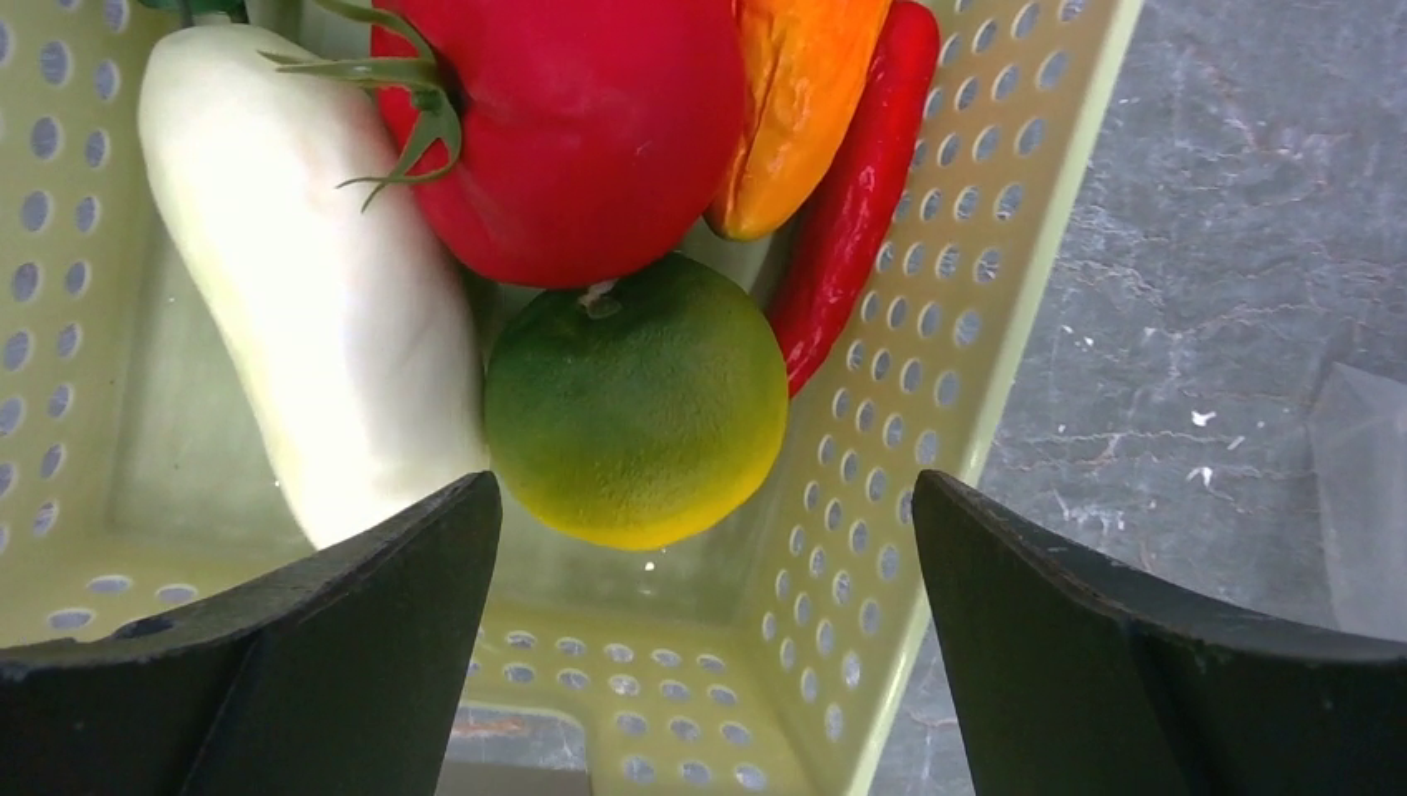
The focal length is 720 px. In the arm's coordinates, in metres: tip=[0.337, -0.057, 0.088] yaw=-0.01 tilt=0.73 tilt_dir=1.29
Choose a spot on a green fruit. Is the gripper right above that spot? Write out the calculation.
Green fruit: at (637, 372)
Spot straight below the gripper: (698, 480)
Gap right in the image ≈ -0.012 m
Gap up in the image ≈ 0.024 m
Image right, in the arm's axes = (cos(yaw), sin(yaw)) = (cos(-0.01), sin(-0.01)) = (1.000, -0.010)
Image up, in the arm's axes = (-sin(yaw), cos(yaw)) = (0.010, 1.000)
Move = gap right · image right + gap up · image up = -0.012 · (1.000, -0.010) + 0.024 · (0.010, 1.000) = (-0.012, 0.024) m
Goal = tip + move = (0.337, -0.057) + (-0.012, 0.024) = (0.325, -0.033) m
Length of the move = √((-0.012)² + 0.024²) = 0.027 m
Lined up (within 0.02 m)? 0.027 ≥ 0.02, so no
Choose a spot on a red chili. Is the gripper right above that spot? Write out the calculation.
Red chili: at (847, 214)
Spot straight below the gripper: (698, 480)
Gap right in the image ≈ 0.050 m
Gap up in the image ≈ 0.060 m
Image right, in the arm's axes = (cos(yaw), sin(yaw)) = (cos(-0.01), sin(-0.01)) = (1.000, -0.010)
Image up, in the arm's axes = (-sin(yaw), cos(yaw)) = (0.010, 1.000)
Move = gap right · image right + gap up · image up = 0.050 · (1.000, -0.010) + 0.060 · (0.010, 1.000) = (0.051, 0.059) m
Goal = tip + move = (0.337, -0.057) + (0.051, 0.059) = (0.388, 0.002) m
Length of the move = √(0.051² + 0.059²) = 0.078 m
Lined up (within 0.02 m)? 0.078 ≥ 0.02, so no
